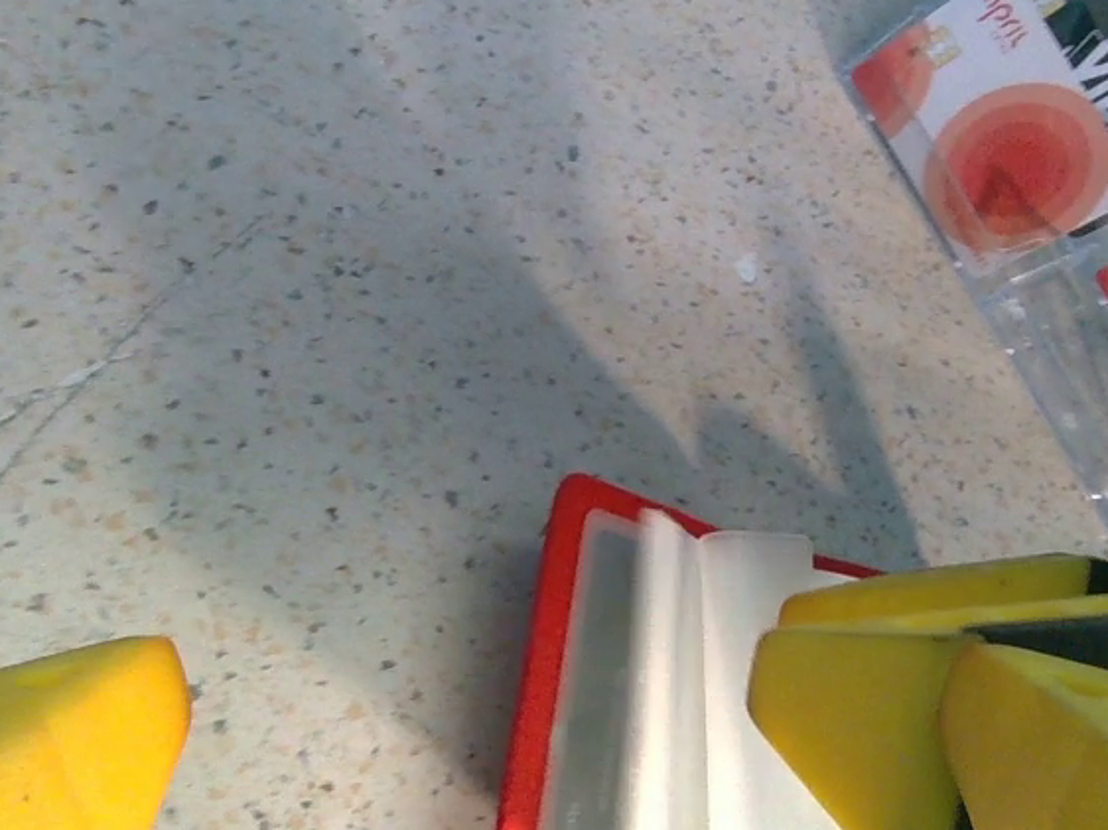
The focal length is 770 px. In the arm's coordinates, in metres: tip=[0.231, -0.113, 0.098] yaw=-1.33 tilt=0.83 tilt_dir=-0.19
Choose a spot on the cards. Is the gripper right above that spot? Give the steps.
Cards: pixel (1006, 129)
Going straight down, the gripper lands at: (398, 649)
Error right in the image ~ 0.184 m
Error up in the image ~ 0.164 m
Image right, in the arm's axes = (cos(yaw), sin(yaw)) = (cos(-1.33), sin(-1.33)) = (0.238, -0.971)
Image up, in the arm's axes = (-sin(yaw), cos(yaw)) = (0.971, 0.238)
Move = error right * image right + error up * image up = 0.184 * (0.238, -0.971) + 0.164 * (0.971, 0.238) = (0.203, -0.140) m
Goal = tip + move = (0.231, -0.113) + (0.203, -0.140) = (0.434, -0.253) m
Length of the move = sqrt(0.203**2 + (-0.140)**2) = 0.247 m
Lined up (within 0.02 m)? 0.247 >= 0.02, so no
